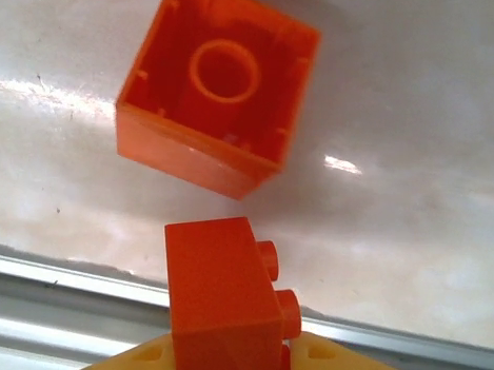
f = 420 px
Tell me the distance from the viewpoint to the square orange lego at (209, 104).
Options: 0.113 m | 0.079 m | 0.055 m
0.079 m
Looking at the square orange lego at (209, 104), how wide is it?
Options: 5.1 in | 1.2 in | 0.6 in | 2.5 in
1.2 in
